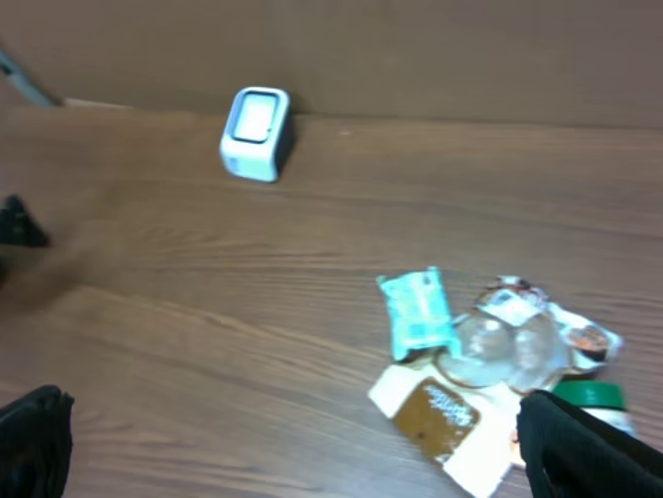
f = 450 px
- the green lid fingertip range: 42.2 cm
